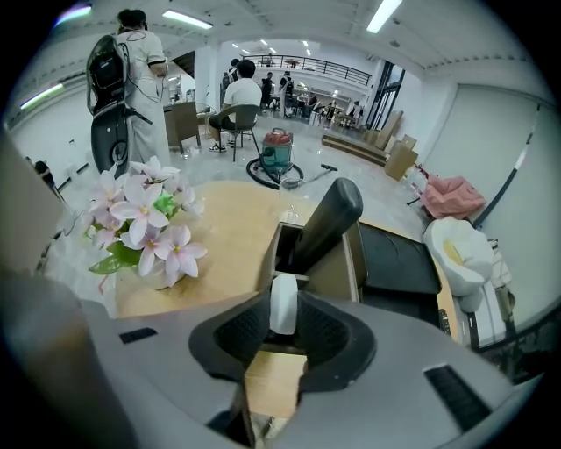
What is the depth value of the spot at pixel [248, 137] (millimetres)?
In camera coordinates, the spot at pixel [248, 137] has a depth of 2370mm.

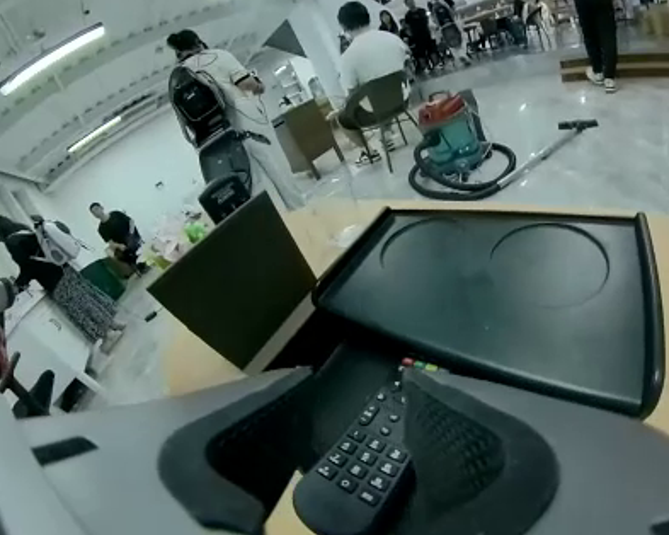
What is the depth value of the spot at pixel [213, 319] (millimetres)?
In camera coordinates, the spot at pixel [213, 319] has a depth of 265mm.

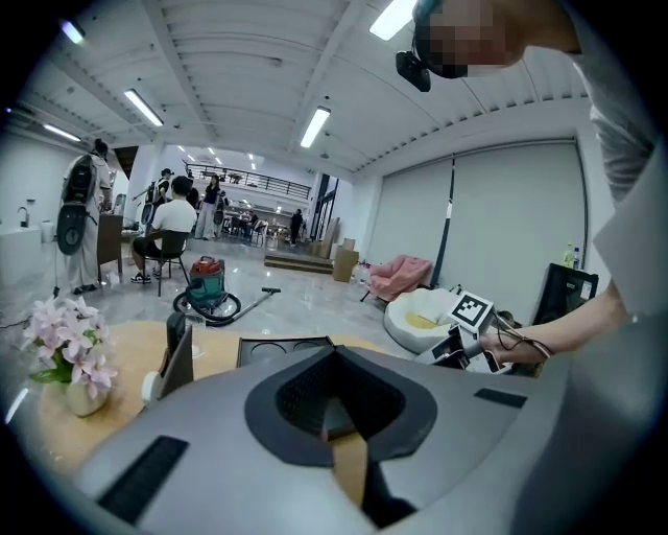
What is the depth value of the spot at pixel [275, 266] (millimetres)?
In camera coordinates, the spot at pixel [275, 266] has a depth of 3470mm.

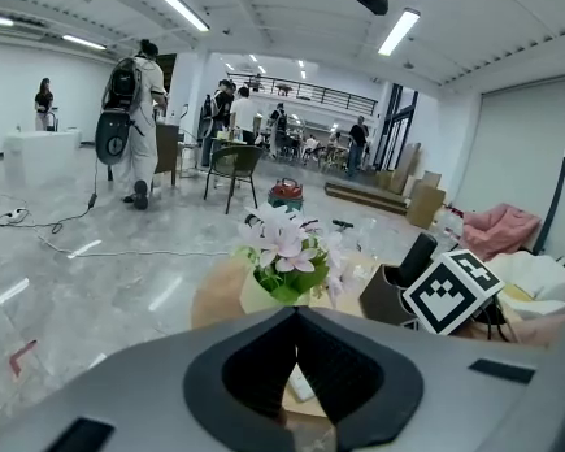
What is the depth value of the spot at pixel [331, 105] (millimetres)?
In camera coordinates, the spot at pixel [331, 105] has a depth of 4648mm.

